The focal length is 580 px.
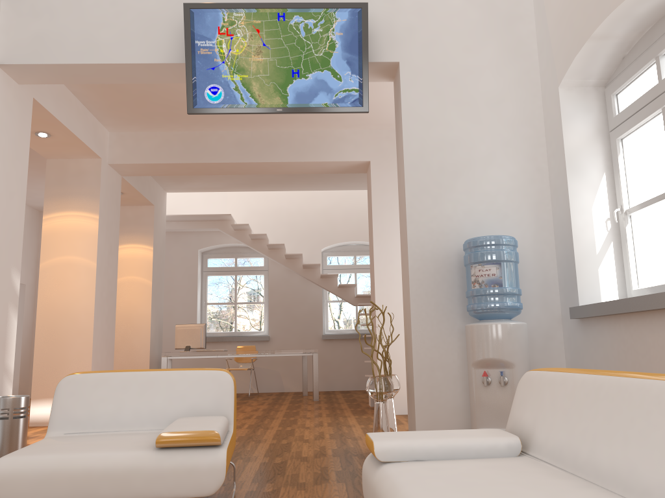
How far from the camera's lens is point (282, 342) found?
10481 mm

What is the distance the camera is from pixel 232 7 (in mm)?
4324

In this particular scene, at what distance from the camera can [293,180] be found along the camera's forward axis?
9.12 meters

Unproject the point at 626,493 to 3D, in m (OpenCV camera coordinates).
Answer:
(0.74, 0.61, 1.44)

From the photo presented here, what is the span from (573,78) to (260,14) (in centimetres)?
236

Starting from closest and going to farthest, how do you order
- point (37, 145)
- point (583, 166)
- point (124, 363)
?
point (583, 166) → point (37, 145) → point (124, 363)

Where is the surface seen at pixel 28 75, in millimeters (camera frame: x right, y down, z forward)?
(-2461, -1408, 4668)

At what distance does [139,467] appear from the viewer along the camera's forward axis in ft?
7.64

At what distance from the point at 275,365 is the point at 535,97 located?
7216 millimetres

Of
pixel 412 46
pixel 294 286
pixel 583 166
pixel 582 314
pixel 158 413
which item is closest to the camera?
pixel 158 413

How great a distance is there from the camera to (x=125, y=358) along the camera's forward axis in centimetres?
848

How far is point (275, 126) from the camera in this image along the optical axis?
22.6 ft

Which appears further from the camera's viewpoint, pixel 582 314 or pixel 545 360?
pixel 545 360

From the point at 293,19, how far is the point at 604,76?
2321mm

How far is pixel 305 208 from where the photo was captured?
35.8ft

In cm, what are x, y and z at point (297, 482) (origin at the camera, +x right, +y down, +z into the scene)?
(-20, 134, 331)

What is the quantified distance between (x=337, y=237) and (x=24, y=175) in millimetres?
6554

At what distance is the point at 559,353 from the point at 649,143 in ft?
5.47

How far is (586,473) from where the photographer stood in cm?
165

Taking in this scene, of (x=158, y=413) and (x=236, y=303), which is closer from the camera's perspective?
(x=158, y=413)

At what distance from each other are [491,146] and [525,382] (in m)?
2.61

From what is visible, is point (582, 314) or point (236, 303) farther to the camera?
point (236, 303)

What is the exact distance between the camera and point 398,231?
685 centimetres
